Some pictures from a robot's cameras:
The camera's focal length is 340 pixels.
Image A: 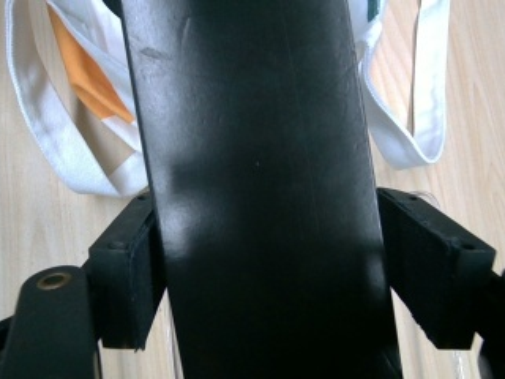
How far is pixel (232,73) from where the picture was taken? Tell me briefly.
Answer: Close to 69 millimetres.
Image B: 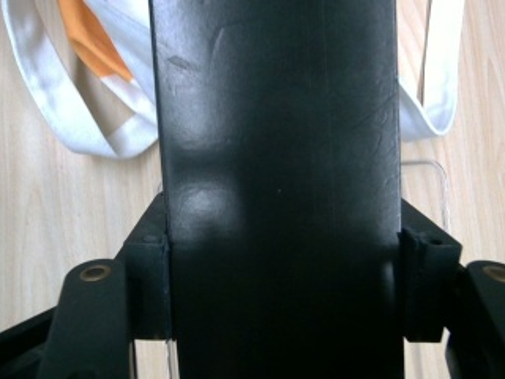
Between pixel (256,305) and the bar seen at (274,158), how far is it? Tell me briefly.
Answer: That's roughly 32 millimetres.
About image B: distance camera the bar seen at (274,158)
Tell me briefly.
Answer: Estimated at 73 millimetres.
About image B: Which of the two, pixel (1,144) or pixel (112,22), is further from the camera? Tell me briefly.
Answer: pixel (1,144)
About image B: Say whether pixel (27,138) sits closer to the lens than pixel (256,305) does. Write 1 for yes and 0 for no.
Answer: 0
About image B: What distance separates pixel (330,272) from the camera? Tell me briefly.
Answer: 76 millimetres.
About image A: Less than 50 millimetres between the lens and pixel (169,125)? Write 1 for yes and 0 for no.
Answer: 0
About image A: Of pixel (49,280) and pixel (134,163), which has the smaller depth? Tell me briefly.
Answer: The closer one is pixel (49,280).
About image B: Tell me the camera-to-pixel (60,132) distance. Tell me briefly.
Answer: Depth: 193 millimetres.
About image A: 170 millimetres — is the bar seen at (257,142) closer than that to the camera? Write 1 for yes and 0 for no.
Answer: 1
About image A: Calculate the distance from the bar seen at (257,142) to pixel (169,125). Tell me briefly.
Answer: Best guess: 18 millimetres.
